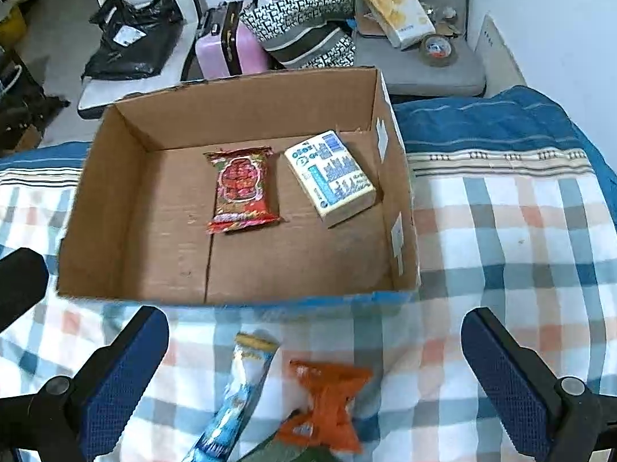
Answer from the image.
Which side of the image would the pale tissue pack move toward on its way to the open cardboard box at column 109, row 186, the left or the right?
left
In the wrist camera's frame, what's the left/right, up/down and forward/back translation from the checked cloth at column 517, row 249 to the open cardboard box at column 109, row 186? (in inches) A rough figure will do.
left: 19 inches, then up: 3 inches, then forward: 1 inch
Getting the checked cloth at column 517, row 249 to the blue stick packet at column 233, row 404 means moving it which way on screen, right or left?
left
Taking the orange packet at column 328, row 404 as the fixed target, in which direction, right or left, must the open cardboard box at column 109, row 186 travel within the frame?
right
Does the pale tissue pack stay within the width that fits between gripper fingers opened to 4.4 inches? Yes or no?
yes
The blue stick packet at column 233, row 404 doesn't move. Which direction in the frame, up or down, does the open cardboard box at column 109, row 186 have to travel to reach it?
down
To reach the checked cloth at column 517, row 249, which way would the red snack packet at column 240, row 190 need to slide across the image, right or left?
right
